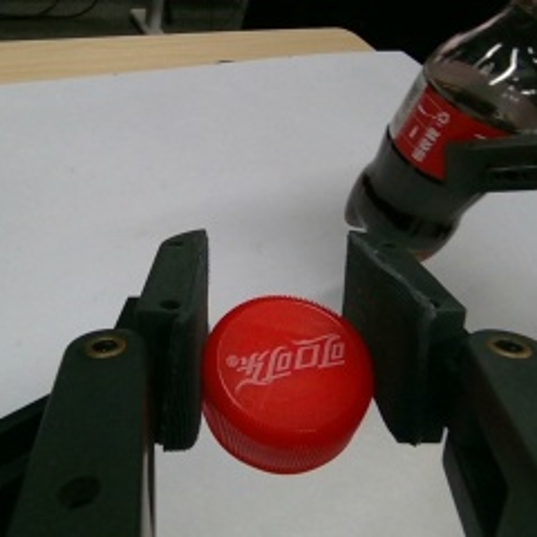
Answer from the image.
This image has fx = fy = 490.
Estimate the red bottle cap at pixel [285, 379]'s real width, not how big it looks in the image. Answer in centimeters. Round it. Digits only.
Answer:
3
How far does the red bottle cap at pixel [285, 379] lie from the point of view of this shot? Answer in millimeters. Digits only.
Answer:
86
